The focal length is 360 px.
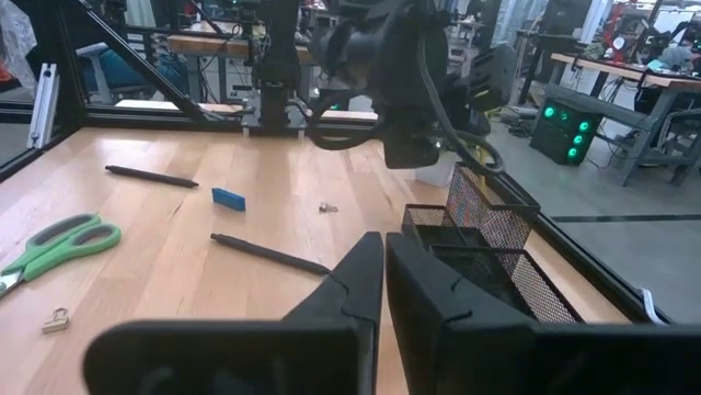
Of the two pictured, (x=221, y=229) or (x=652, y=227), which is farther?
(x=652, y=227)

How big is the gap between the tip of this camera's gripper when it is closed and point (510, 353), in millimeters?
67

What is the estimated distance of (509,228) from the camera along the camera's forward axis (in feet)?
1.163

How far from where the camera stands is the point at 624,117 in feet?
9.567

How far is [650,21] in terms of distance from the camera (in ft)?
9.299

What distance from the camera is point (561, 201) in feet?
8.258

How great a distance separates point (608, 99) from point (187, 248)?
4196mm

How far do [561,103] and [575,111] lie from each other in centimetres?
17.4

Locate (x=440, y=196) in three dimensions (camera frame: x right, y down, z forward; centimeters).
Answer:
(14.2, 0.1, 55.6)

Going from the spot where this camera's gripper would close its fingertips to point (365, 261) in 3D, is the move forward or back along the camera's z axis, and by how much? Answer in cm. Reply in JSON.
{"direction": "back", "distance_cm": 2.4}

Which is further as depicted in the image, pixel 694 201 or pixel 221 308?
pixel 694 201

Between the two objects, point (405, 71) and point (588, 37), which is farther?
point (588, 37)

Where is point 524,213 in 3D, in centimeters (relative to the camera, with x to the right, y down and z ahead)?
(16.9, 1.7, 34.4)

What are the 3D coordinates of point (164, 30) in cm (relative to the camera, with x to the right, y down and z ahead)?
(-95.5, -85.4, 181.9)

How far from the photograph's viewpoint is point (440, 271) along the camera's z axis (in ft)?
0.263

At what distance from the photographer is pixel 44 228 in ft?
1.219

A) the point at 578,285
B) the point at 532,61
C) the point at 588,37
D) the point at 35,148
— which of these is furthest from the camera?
the point at 532,61

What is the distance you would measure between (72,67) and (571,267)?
2.729 feet

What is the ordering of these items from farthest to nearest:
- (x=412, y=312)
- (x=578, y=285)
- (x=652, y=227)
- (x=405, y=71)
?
(x=652, y=227) > (x=578, y=285) > (x=405, y=71) > (x=412, y=312)

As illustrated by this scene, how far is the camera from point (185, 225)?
0.420 meters

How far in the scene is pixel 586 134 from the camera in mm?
3104

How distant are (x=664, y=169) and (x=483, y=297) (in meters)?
4.398

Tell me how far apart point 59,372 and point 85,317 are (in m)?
0.050

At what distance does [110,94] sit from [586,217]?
9.768 ft

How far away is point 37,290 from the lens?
0.313 meters

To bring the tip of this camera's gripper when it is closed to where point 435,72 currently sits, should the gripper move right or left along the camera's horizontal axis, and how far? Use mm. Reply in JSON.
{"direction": "right", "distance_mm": 55}

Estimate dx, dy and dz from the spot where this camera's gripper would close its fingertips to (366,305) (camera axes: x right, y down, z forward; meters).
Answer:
(-0.008, 0.001, -0.044)
